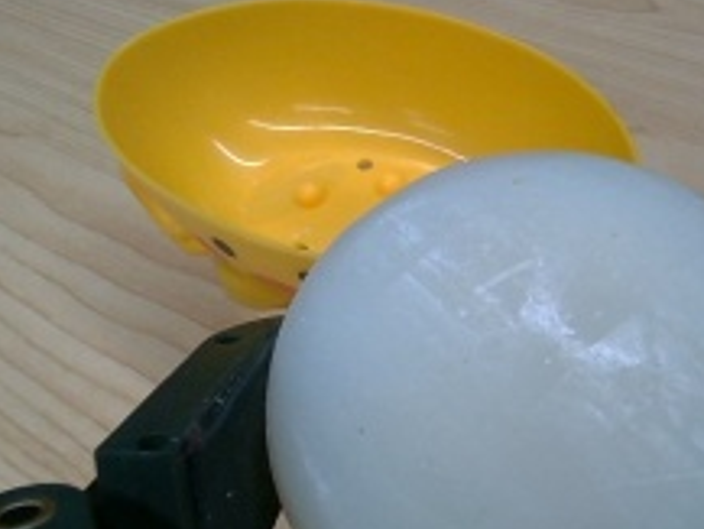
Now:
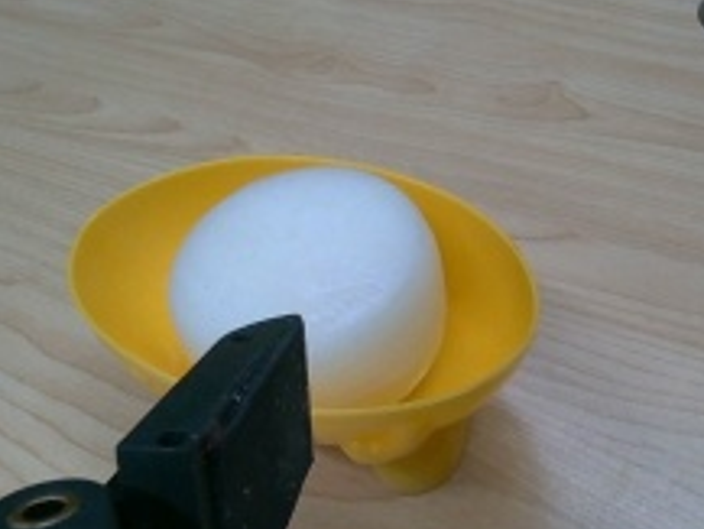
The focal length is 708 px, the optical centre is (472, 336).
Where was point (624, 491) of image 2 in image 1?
hidden
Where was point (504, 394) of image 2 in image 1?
hidden
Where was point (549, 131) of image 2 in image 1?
[616, 21]
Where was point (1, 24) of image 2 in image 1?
out of view
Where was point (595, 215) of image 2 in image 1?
[665, 111]
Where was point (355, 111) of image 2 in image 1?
out of view
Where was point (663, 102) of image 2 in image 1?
out of view
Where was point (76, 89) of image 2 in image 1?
out of view
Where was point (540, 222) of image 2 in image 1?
hidden
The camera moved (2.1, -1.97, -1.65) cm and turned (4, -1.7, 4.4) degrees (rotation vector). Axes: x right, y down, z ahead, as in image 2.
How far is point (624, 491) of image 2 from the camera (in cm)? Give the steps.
Match in image 1: hidden, so can't triangulate
Depth: about 19.0 cm
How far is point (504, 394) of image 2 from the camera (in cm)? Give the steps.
Match in image 1: hidden, so can't triangulate
Depth: about 21.1 cm
